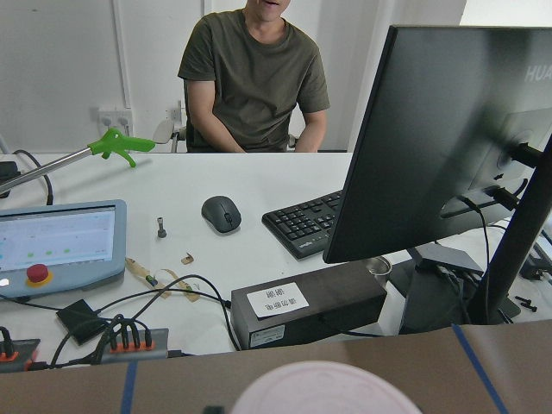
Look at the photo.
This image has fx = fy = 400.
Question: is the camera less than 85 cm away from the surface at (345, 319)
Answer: yes

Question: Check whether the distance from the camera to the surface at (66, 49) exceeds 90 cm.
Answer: yes

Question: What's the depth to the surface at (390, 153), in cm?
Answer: 45.9 cm

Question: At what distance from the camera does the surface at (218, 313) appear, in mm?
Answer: 639 mm

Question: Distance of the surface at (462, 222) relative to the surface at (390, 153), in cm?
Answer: 24.9 cm

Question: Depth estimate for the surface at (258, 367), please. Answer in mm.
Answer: 452 mm

